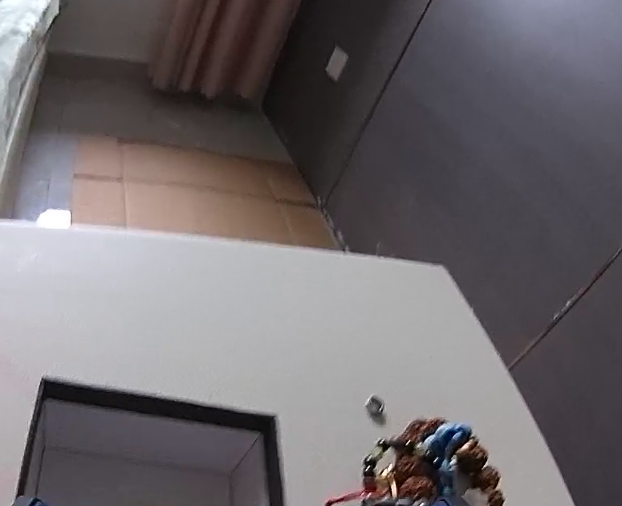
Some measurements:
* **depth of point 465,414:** 0.349 metres
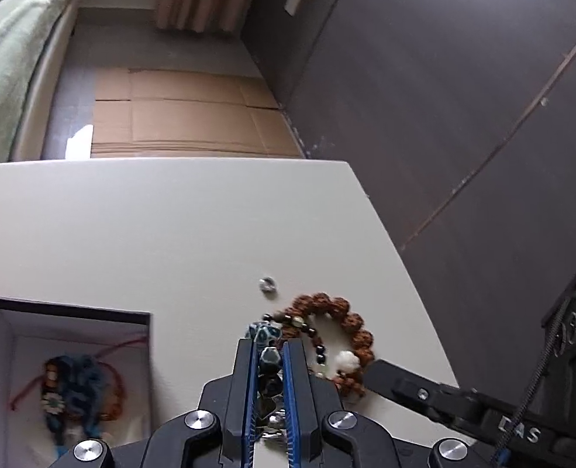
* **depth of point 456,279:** 0.703 metres
